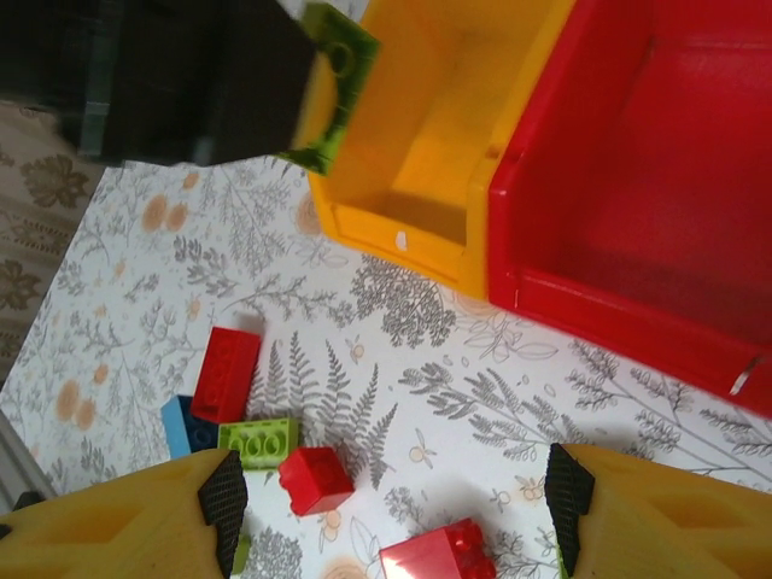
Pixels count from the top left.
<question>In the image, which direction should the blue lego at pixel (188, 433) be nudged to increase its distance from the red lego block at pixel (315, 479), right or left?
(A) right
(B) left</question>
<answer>B</answer>
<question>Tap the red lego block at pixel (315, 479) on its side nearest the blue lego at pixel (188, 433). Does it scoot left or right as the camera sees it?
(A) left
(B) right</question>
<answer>B</answer>
